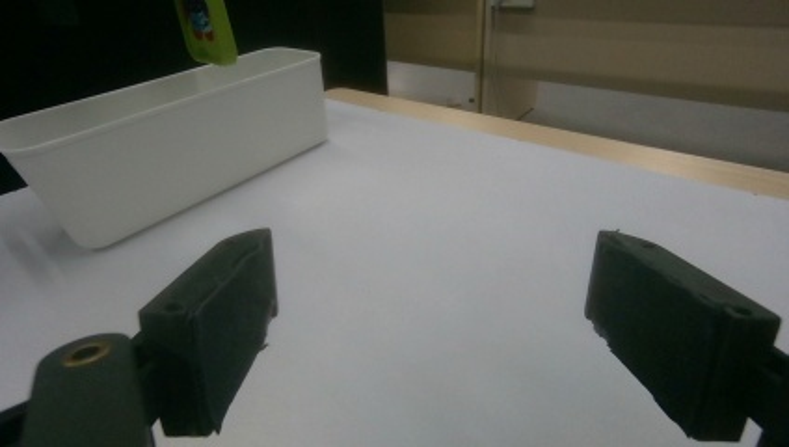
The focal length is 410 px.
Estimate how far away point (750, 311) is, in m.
0.063
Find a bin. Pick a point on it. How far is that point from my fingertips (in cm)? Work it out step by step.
Where the fingertips would meet: at (425, 246), depth: about 11.2 cm
Bin: at (159, 148), depth: about 32.8 cm
Ahead = object depth - fingertip depth = 32.8 - 11.2 = 21.6 cm
Right of the fingertips: about -20.0 cm
Down from the fingertips: about -6.8 cm
Total distance = sqrt(ahead^2 + right^2 + down^2) = sqrt(21.6^2 + (-20.0)^2 + (-6.8)^2) = 30.2 cm
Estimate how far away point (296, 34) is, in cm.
117.8
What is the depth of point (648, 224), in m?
0.300
